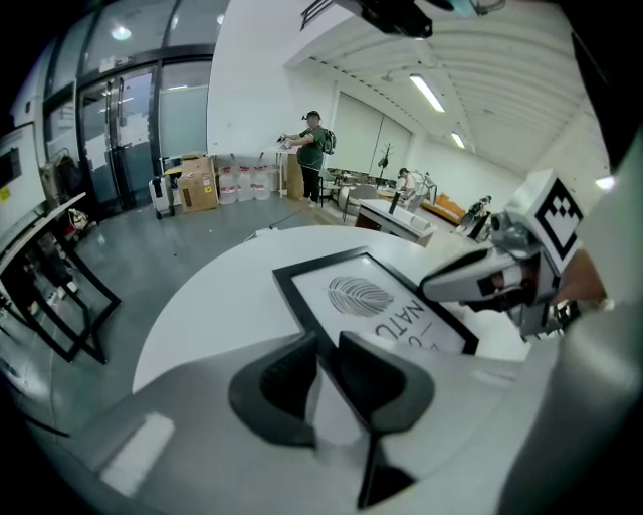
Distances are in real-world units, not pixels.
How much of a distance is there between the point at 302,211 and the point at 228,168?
136.7cm

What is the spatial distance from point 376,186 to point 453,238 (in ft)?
8.84

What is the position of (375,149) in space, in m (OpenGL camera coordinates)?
(1.461, 3.126, -3.750)

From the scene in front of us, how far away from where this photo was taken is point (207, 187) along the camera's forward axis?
64.48 inches

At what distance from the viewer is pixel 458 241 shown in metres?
3.26

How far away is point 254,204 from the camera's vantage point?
6.850 feet

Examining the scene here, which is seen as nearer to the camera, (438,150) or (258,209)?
(258,209)

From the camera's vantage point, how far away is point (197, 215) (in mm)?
1619

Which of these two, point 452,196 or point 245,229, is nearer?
point 245,229

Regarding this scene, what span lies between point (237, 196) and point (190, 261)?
1520 mm

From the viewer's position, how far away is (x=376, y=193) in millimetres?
2132

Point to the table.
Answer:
(217, 292)

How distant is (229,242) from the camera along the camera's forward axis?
128.0 cm

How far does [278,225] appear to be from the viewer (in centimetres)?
164.3

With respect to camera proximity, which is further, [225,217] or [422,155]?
[422,155]

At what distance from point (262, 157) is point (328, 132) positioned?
3.805 feet

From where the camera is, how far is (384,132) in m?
3.52

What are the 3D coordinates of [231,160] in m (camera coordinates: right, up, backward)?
(-1.462, 1.509, -1.916)
